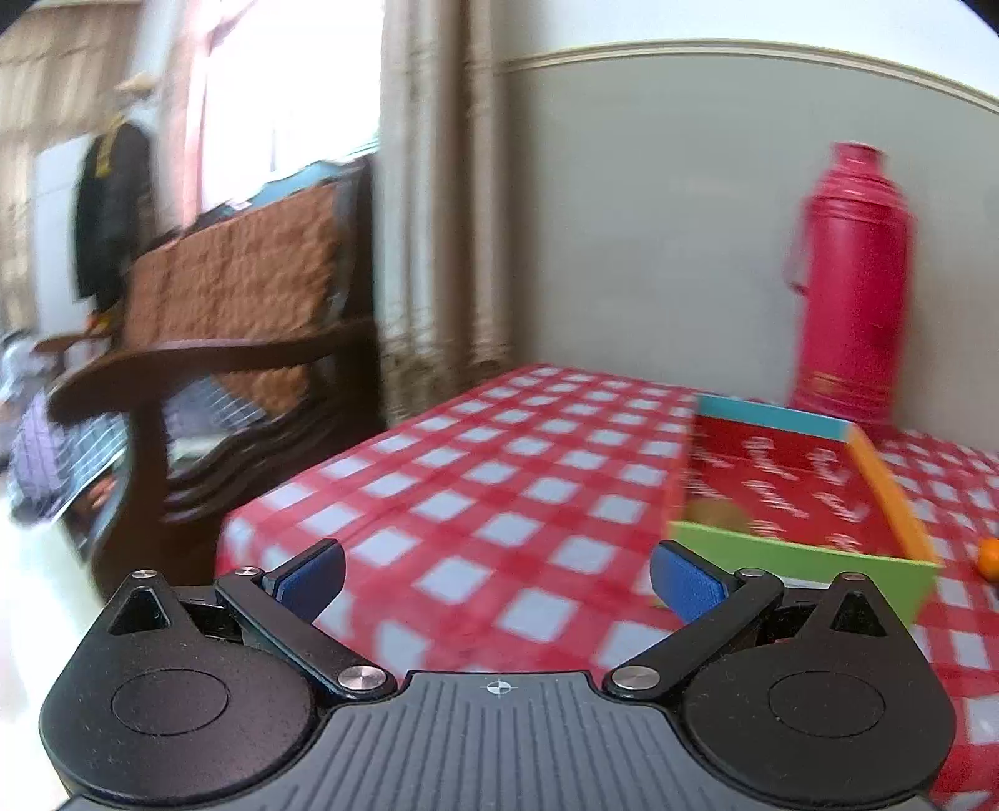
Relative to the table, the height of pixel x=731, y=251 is 19.8 centimeters.
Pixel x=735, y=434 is 2.4 centimeters above the table.
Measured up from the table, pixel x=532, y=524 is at 0.0 centimeters.
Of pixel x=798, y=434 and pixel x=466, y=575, pixel x=798, y=434 is higher.
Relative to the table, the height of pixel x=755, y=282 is 15.9 centimeters.
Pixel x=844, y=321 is 13.9 centimeters above the table.
